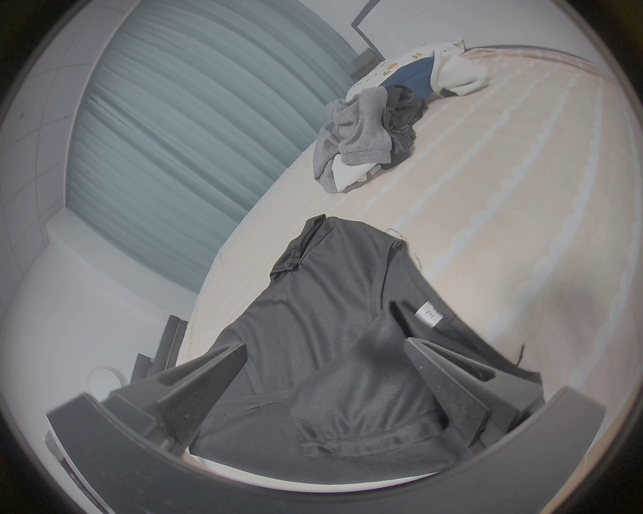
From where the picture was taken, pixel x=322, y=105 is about 1.12 m away.
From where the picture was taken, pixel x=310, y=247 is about 0.30 m away.
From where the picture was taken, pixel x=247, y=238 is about 0.78 m away.
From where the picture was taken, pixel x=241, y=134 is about 1.17 m away.
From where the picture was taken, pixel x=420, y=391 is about 0.10 m away.
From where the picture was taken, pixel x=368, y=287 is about 0.19 m away.
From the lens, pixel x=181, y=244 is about 1.70 m away.
